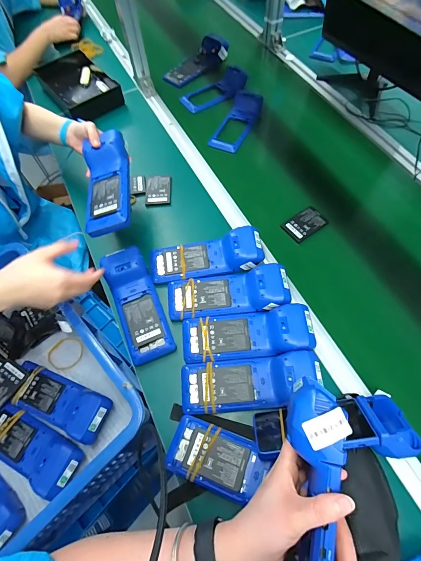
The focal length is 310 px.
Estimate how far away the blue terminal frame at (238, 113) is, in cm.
83.2
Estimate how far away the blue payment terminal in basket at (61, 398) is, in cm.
59.3
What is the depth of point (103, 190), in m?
0.560
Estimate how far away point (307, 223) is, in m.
0.672
